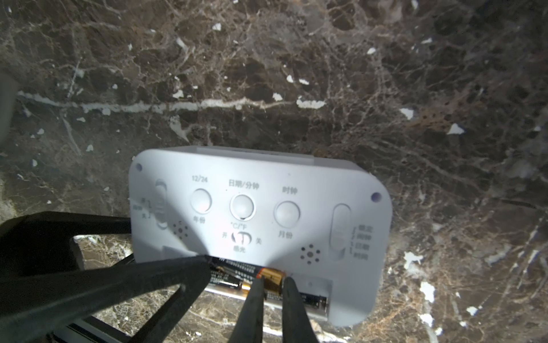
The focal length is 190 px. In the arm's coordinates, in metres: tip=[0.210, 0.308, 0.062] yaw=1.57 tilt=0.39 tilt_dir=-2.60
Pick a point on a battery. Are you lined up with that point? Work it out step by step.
Battery: at (269, 274)
Spot straight below the gripper: (272, 286)
Gap right in the image: about -0.002 m
Gap up in the image: about 0.005 m
Image right, in the arm's axes = (cos(yaw), sin(yaw)) = (cos(1.57), sin(1.57)) = (0.001, 1.000)
Image up, in the arm's axes = (-sin(yaw), cos(yaw)) = (-1.000, 0.001)
Move = gap right * image right + gap up * image up = -0.002 * (0.001, 1.000) + 0.005 * (-1.000, 0.001) = (-0.005, -0.002) m
New position = tip + move = (0.210, 0.308) + (-0.005, -0.002) = (0.205, 0.306) m
Distance to move = sqrt((-0.005)^2 + (-0.002)^2) = 0.005 m
Lined up (within 0.02 m)? 0.005 < 0.02, so yes
